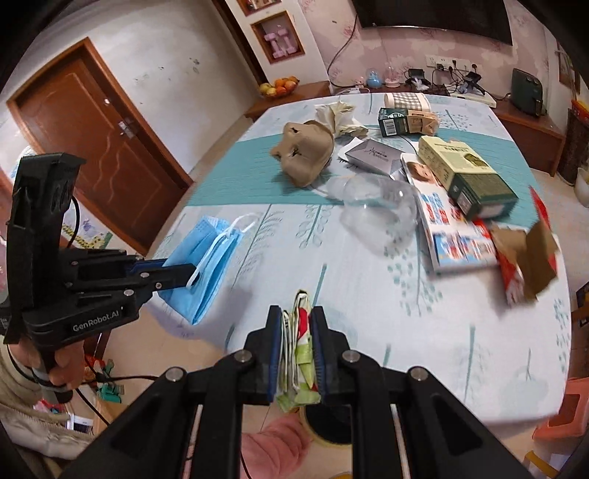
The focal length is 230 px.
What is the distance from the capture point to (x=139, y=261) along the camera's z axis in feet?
0.54

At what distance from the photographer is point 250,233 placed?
1.046 feet

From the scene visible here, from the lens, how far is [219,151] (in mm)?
2282

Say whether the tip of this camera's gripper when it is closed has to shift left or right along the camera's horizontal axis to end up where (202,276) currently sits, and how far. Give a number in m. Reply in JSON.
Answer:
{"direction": "left", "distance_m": 0.075}

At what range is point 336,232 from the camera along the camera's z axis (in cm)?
26.7

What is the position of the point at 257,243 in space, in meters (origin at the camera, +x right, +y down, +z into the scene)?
(-0.051, -0.014, 0.302)

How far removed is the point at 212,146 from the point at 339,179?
246.4 cm

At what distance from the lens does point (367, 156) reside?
293 mm

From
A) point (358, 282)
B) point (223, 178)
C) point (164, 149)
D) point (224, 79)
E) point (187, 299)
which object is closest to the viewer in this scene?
point (187, 299)

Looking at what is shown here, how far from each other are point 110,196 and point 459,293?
225.8 cm

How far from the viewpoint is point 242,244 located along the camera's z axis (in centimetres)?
31.1

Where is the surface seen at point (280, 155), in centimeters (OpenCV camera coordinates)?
(-2.2, -14.7, 31.4)

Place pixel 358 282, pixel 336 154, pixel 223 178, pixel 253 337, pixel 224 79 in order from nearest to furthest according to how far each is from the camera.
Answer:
pixel 253 337 → pixel 358 282 → pixel 336 154 → pixel 223 178 → pixel 224 79

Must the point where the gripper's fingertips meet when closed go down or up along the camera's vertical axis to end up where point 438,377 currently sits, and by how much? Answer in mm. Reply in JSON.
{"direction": "down", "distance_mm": 70}

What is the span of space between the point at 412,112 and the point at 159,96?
2328mm

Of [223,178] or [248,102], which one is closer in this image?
[223,178]

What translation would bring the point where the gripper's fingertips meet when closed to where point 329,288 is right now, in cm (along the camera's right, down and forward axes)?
(3.4, -0.1, 10.3)

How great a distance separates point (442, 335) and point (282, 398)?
0.15 metres

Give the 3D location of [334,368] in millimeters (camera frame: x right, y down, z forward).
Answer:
(15, 45, 80)

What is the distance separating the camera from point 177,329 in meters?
0.27

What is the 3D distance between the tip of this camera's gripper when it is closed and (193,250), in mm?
108

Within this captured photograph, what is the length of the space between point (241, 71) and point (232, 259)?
3309 mm

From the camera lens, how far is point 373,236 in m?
0.25

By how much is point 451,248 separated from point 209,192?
0.43 meters

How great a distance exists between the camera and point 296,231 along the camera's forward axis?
29.1 centimetres

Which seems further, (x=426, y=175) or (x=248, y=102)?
(x=248, y=102)

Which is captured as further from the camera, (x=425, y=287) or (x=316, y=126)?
(x=316, y=126)
